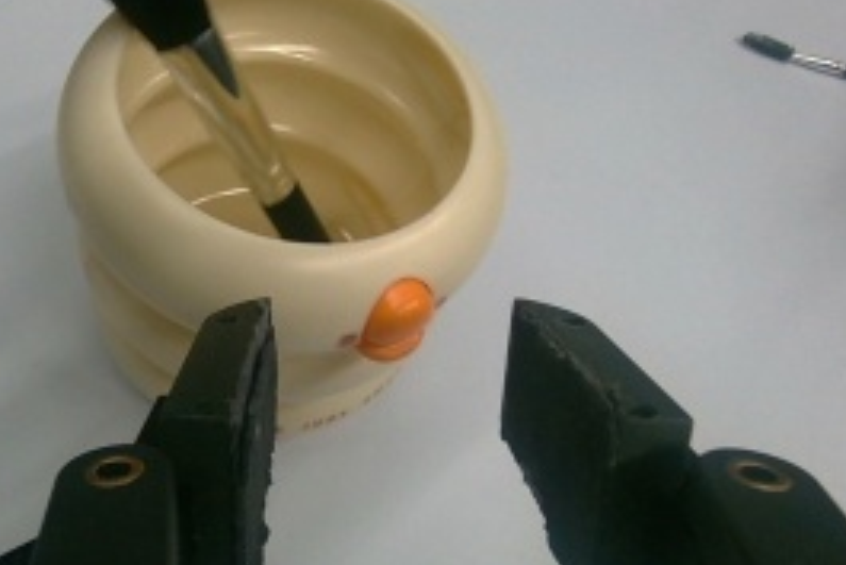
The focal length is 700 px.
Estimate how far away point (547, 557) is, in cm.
21.7
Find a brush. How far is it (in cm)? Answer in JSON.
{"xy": [205, 75], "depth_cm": 15.6}
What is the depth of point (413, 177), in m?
0.19
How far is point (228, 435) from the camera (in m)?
0.07
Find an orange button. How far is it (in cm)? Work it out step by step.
Location: (397, 317)
Opposite edges: (377, 360), (421, 278)
Apparent size = √((421 - 377)² + (360 - 278)²) = 93 px
Real size ≈ 2.0 cm
Distance from the camera = focal length × real size / apparent size = 700 × 2.0 / 93 = 15.1 cm
